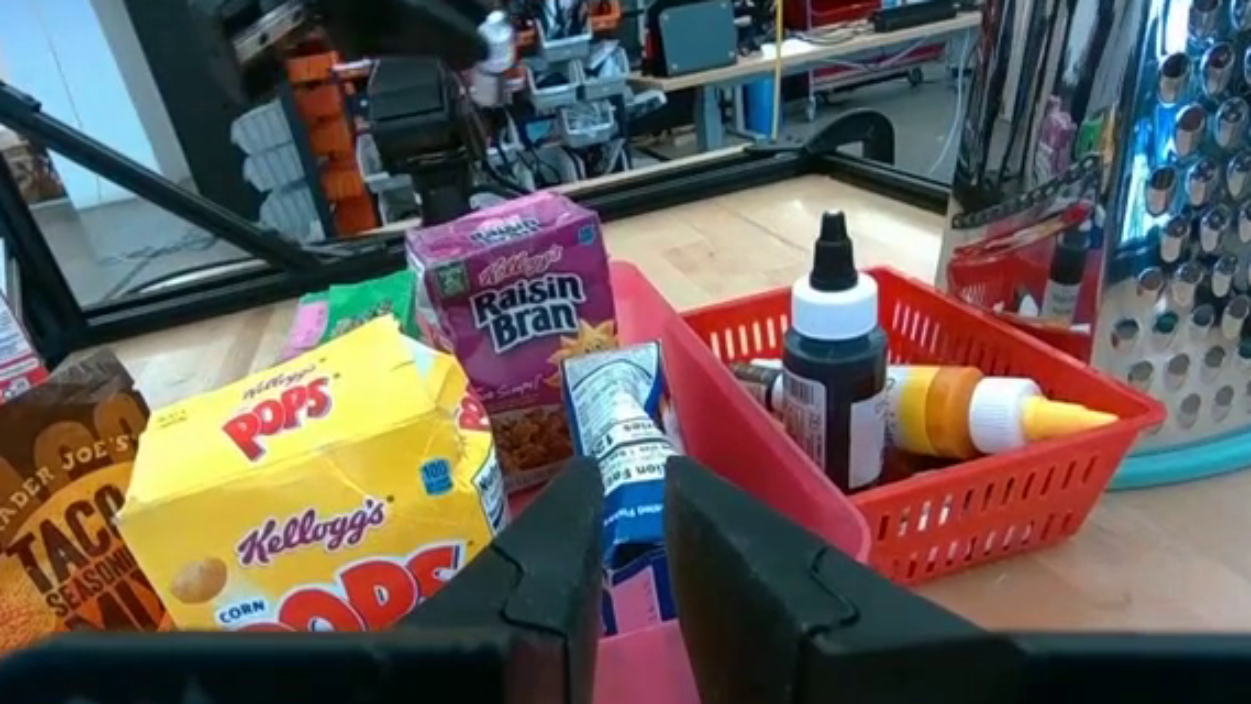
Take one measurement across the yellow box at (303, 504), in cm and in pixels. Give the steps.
Real size ≈ 7.2 cm
Edges: (145, 571), (488, 428)
Size in pixels = sqrt((488 - 145)^2 + (571 - 428)^2) = 372 px
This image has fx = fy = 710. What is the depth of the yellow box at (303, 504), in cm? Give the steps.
Distance from the camera = focal length * real size / size in pixels = 710 * 7.2 / 372 = 13.7 cm
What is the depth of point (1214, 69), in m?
0.22
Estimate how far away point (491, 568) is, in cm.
6.9
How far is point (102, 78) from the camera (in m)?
3.41
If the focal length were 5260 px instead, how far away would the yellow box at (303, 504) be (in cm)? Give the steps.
Distance from the camera = focal length * real size / size in pixels = 5260 * 7.2 / 372 = 101.8 cm
